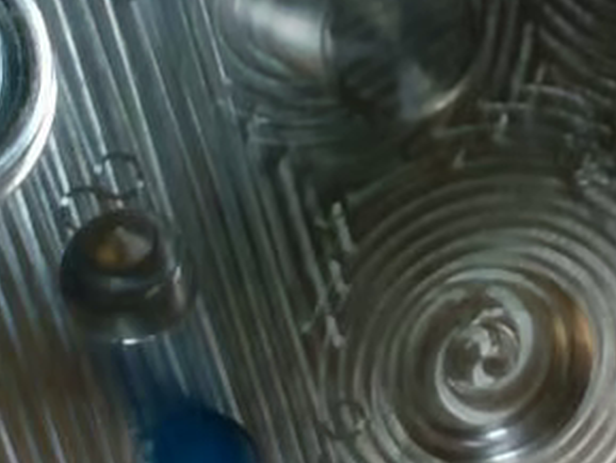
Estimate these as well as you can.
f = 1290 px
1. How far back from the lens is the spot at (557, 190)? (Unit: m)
0.185 metres
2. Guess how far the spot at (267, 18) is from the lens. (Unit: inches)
6.6 inches
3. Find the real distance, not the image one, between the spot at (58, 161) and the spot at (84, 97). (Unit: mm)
9 millimetres
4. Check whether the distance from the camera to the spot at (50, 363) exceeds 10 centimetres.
Yes
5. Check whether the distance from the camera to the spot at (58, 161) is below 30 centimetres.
Yes
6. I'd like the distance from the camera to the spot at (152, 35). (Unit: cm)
16.8 centimetres
